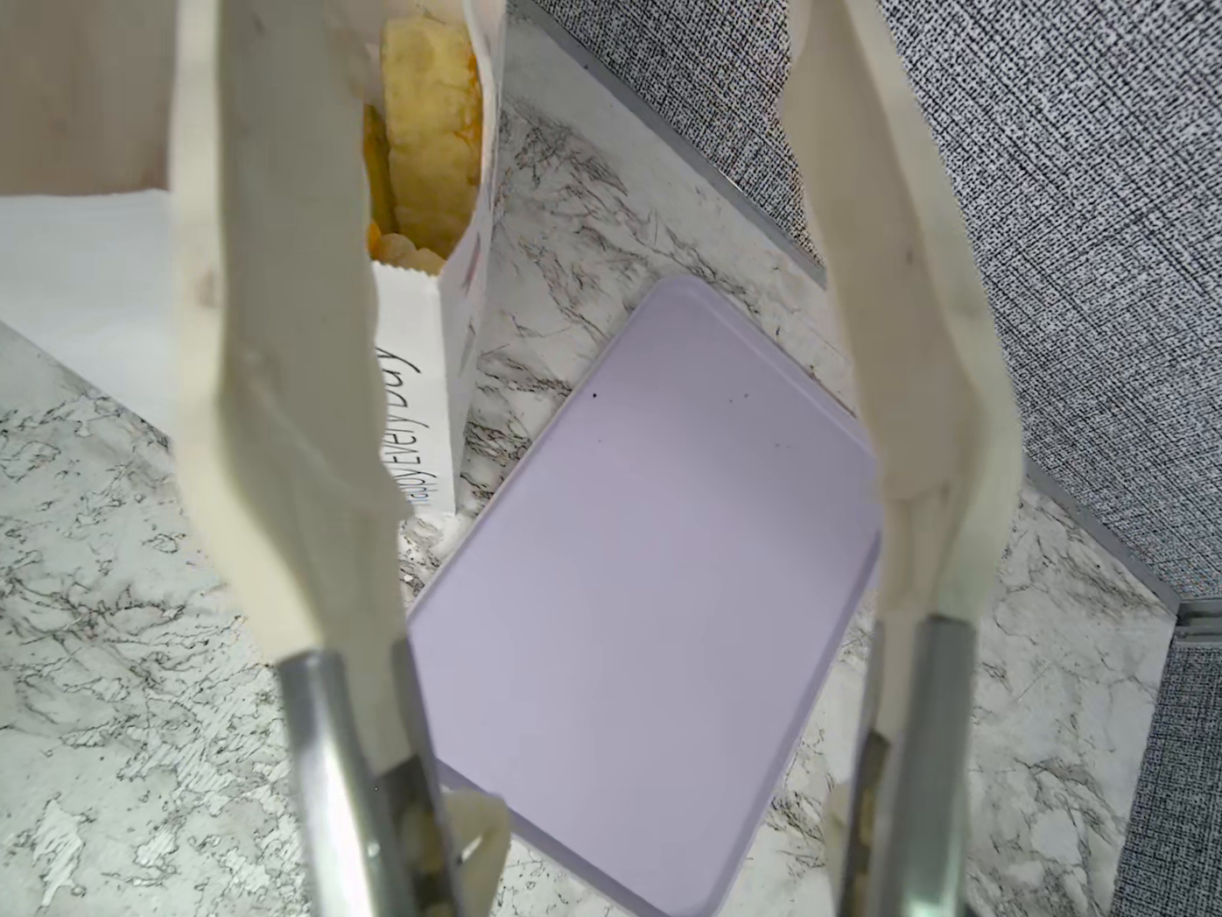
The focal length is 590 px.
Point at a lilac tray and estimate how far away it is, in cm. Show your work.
Location: (630, 618)
Endpoints: (506, 481), (810, 706)
Apparent span = √((810 − 506)² + (706 − 481)²) = 378 px
Actual span ≈ 27.0 cm
Depth = focal length × actual span ÷ apparent span = 590 × 27.0 ÷ 378 = 42.1 cm
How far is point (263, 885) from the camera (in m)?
0.319
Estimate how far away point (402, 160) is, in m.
0.292
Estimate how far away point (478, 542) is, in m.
0.385
